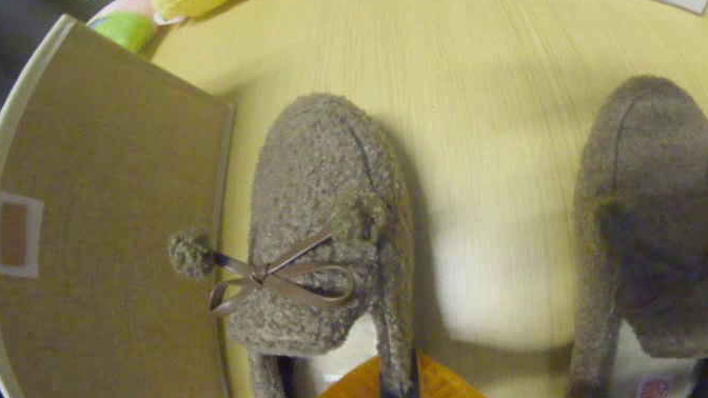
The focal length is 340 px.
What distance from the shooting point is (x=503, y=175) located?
183 mm

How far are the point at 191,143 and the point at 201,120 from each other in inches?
1.02

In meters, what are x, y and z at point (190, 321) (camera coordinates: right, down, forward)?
(-0.121, 0.096, 0.214)

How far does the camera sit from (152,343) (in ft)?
0.58

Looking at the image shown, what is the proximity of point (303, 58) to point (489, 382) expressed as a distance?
0.986ft

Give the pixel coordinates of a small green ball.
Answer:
[124,28]

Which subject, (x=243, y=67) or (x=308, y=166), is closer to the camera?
(x=308, y=166)

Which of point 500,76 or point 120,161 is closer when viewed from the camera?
point 120,161

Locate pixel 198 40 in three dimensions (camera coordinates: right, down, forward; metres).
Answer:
(-0.202, -0.229, 0.361)

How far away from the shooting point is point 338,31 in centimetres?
26.6

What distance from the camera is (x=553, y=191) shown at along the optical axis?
0.17 m

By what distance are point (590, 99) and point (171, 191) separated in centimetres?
28.7

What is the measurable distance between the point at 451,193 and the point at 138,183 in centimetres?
19.4

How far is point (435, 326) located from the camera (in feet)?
0.57

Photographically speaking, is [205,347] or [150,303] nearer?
[150,303]

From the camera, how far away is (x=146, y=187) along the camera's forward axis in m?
0.20

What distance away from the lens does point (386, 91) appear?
0.23 m

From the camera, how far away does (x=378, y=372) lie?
0.12 metres
